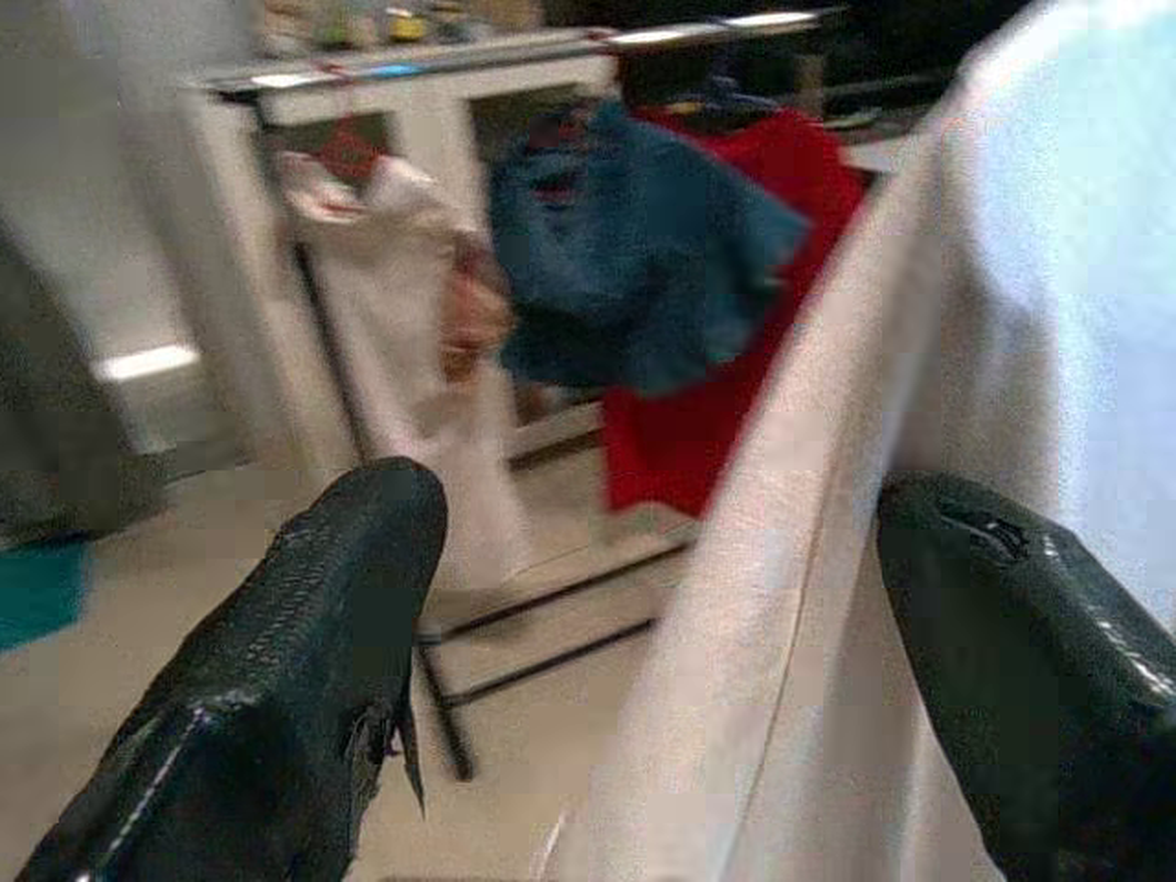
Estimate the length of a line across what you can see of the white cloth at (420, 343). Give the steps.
True size ≈ 51.5 cm
Edge pixels: (367, 185), (501, 582)
Size in pixels = √((501 - 367)² + (582 - 185)²) = 419 px
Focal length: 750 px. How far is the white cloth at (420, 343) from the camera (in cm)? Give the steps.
Depth = focal length · true size / size in pixels = 750 · 51.5 / 419 = 92.2 cm
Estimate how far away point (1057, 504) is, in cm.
9.5
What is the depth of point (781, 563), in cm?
9.9
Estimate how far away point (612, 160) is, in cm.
89.8
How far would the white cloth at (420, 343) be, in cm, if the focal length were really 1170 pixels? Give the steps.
Depth = focal length · true size / size in pixels = 1170 · 51.5 / 419 = 143.8 cm
